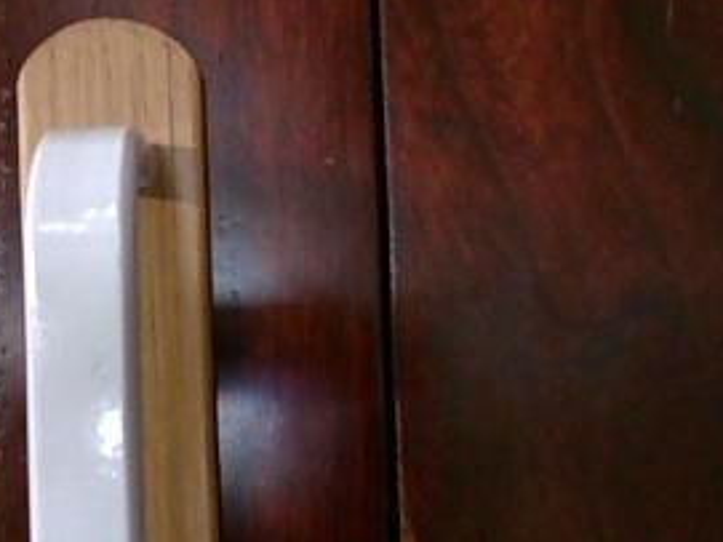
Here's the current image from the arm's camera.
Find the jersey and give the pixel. not in view
How far is the surface at column 84, row 449 from me, looking through this camera? No need to be exact. Say it as you would aloud. thirteen centimetres
is the strip near column 180, row 343 further away than 8.9 centimetres from cam yes
Locate the handle with one point. column 84, row 476
